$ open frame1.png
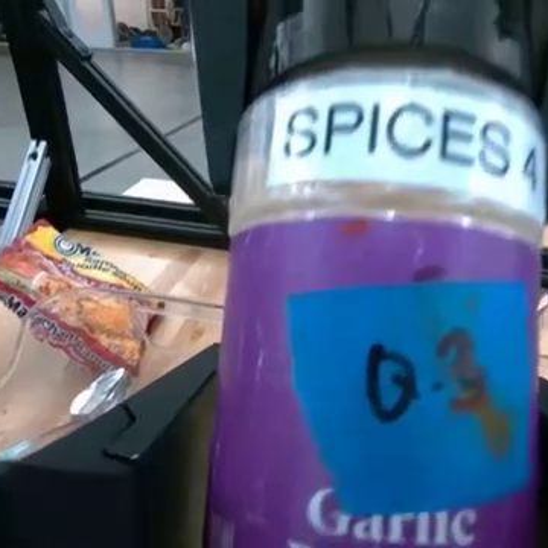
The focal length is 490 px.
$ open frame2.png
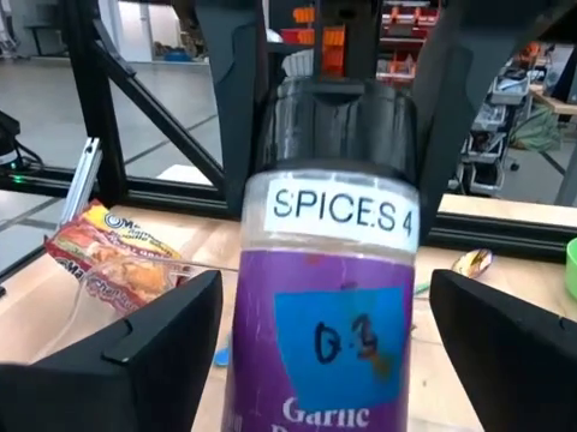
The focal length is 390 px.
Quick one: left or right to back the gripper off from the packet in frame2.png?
right
